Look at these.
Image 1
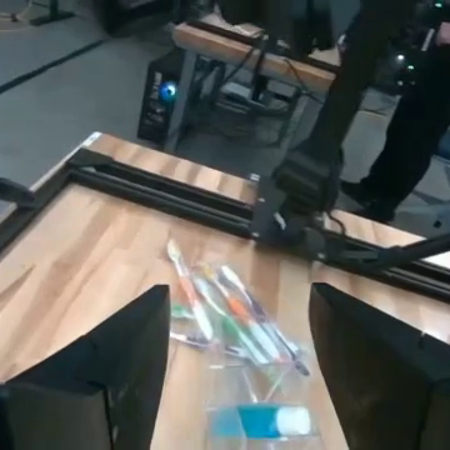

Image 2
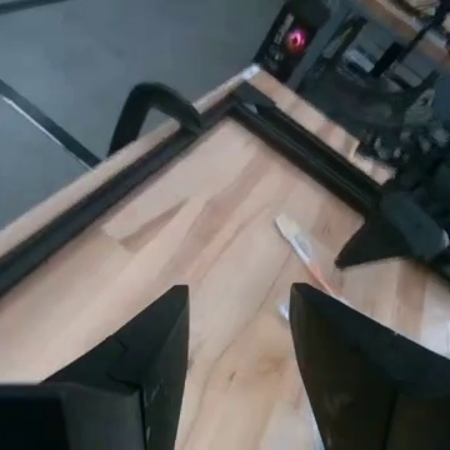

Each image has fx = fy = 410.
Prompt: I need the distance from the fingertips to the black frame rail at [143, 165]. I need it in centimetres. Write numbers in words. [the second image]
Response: Thirty-four centimetres.

